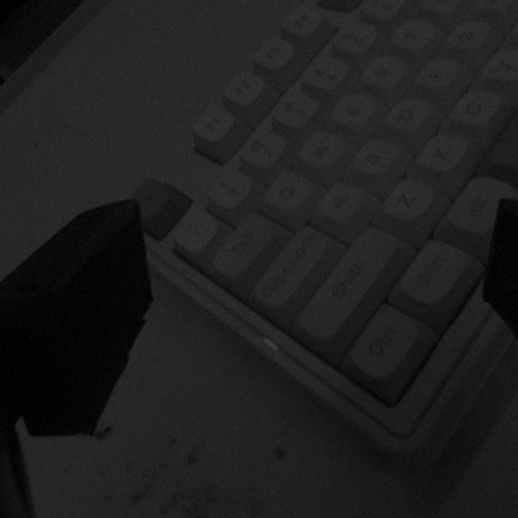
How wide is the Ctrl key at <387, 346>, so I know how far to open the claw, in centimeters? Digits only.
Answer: 1.6
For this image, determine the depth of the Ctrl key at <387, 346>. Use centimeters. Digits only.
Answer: 12.2
